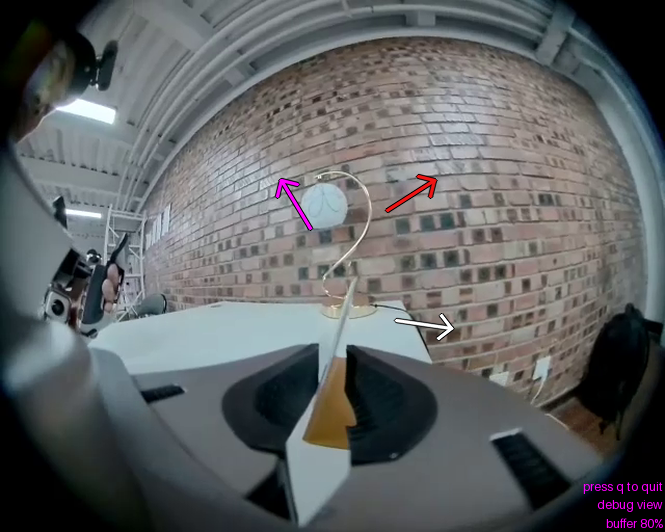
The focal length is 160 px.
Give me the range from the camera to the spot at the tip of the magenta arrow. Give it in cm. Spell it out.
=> Sixty-two centimetres
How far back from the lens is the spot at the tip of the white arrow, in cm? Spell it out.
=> Forty-two centimetres
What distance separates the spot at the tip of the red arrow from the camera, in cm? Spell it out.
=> Forty-three centimetres
